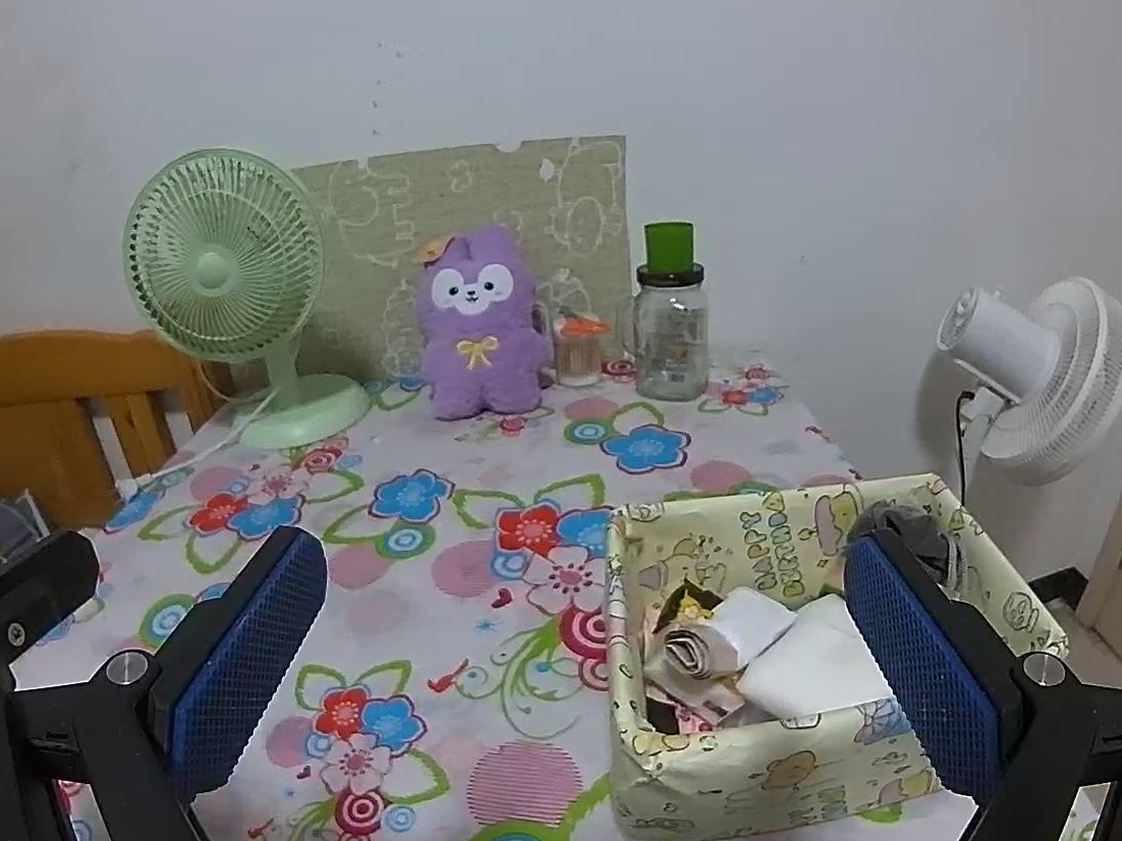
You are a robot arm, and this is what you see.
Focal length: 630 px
Imagine showing someone this image flipped left-to-right; which object would they see farther right, the purple plush toy or the green lid?
=> the purple plush toy
From the camera's view, is the claim 'the purple plush toy is not left of the white fan @ 1049,367' mistaken?
=> yes
Cutting a strip off one side of this photo to lose the green lid but keep the green desk fan @ 223,242, which side should I cut, right or left?
=> right
On a centred gripper, which side is a bumper pad against the green desk fan @ 223,242 least needed, left or right?
=> right
